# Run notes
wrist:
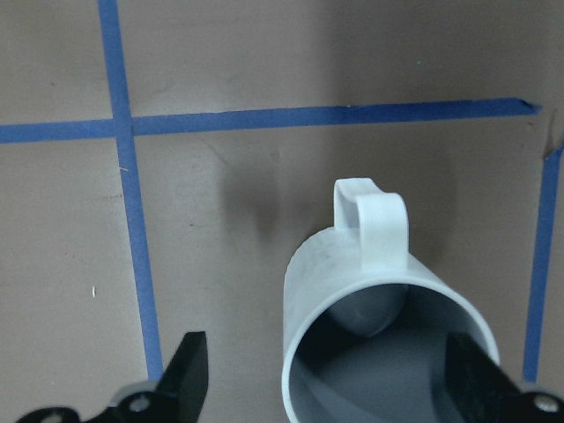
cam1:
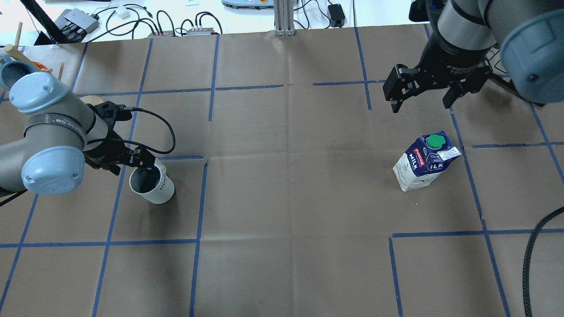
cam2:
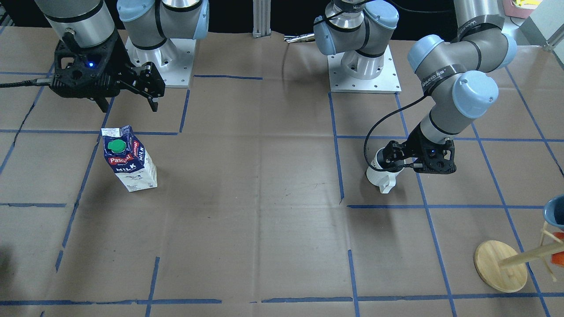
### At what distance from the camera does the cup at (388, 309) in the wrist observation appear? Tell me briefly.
246 mm from the camera.

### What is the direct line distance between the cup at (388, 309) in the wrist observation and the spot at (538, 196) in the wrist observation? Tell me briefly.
About 110 mm apart.

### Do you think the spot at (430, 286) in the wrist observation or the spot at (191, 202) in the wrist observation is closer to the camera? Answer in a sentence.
The closer one is the spot at (430, 286) in the wrist observation.

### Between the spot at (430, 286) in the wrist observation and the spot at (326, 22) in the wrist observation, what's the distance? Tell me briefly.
Best guess: 144 mm.

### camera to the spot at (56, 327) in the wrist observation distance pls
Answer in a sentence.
Its depth is about 254 mm.

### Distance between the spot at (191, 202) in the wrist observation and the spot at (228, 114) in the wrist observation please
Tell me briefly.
Close to 54 mm.

